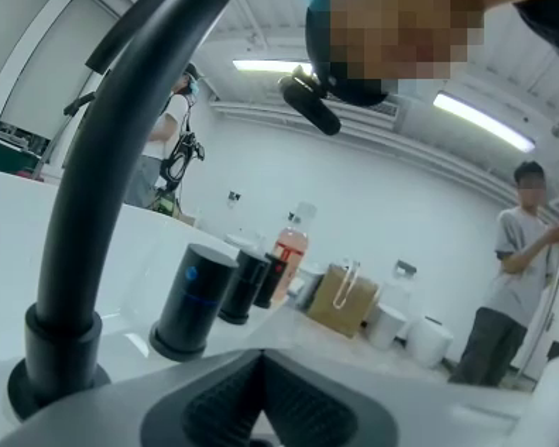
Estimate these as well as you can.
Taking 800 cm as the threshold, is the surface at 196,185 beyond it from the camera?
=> Nope
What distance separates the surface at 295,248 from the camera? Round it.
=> Roughly 38 cm
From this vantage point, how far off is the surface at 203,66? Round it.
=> Roughly 270 cm
